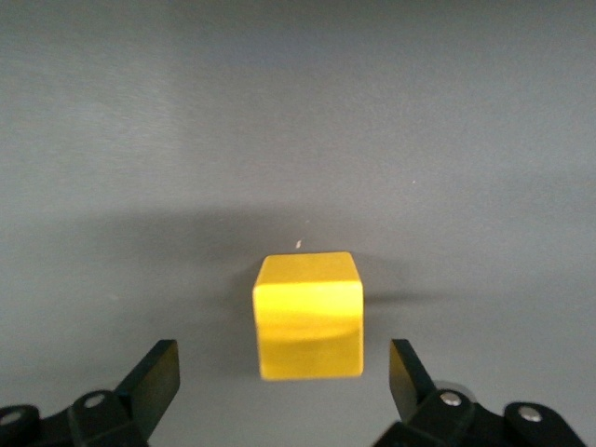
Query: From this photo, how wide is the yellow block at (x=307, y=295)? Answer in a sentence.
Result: I'd say 4.7 cm.
